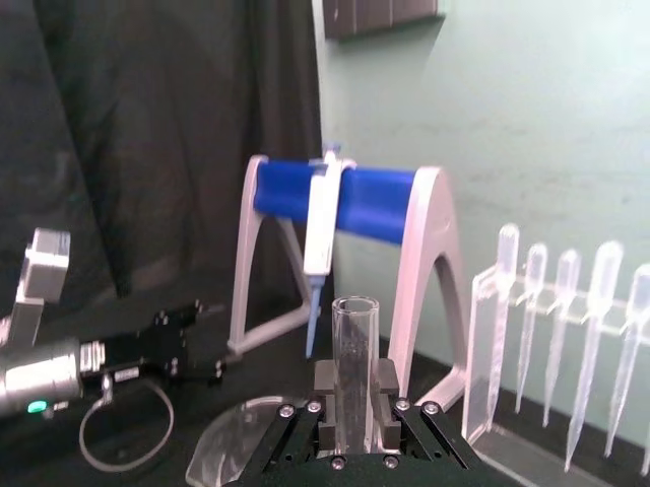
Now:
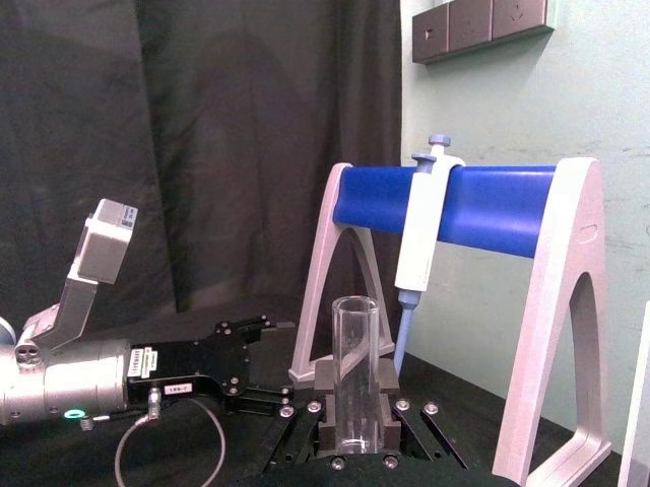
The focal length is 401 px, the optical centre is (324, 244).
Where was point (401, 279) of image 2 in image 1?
[308, 266]
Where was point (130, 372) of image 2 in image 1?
[82, 366]
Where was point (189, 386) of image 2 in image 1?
[136, 370]
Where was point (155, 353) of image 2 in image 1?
[103, 346]
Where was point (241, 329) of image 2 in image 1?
[177, 316]
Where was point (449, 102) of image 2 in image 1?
[361, 79]
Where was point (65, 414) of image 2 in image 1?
[28, 409]
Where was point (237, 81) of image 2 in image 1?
[152, 66]
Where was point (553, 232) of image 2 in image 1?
[412, 229]
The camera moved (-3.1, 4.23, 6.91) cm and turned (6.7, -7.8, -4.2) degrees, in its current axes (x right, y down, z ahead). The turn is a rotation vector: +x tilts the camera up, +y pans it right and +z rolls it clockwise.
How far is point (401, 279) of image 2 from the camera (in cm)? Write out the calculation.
In image 1: (308, 266)
Lens distortion: small
With the camera's turn undone = (308, 266) rotated by (-6.7, 7.8, 4.2) degrees = (360, 315)
Disparity in x = 360 - 401 = -41 px
Pixels from centre = 360 - 324 = 36 px
Depth = (focal length * move right - pixels from centre * move ahead) / disparity = (401 * (-3.1) - 36 * 6.91) / (-41) = (-1243.1 - 248.76) / (-41) = -1491.86 / (-41) = 36.4 cm
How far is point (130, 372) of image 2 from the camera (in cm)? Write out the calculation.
In image 1: (82, 366)
Lens distortion: small
With the camera's turn undone = (82, 366) rotated by (-6.7, 7.8, 4.2) degrees = (134, 393)
Disparity in y = 393 - 372 = 21 px
Pixels from centre = 393 - 244 = 149 px
Depth = (focal length * move down - pixels from centre * move ahead) / disparity = (401 * 4.23 - 149 * 6.91) / 21 = (1696.23 - 1029.59) / 21 = 666.64 / 21 = 31.7 cm
